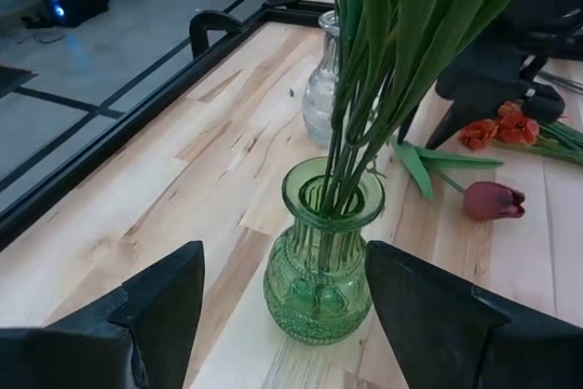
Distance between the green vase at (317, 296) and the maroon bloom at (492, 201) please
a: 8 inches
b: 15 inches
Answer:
a
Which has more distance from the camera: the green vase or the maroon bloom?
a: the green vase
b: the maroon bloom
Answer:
b
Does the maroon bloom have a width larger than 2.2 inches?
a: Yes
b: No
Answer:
b
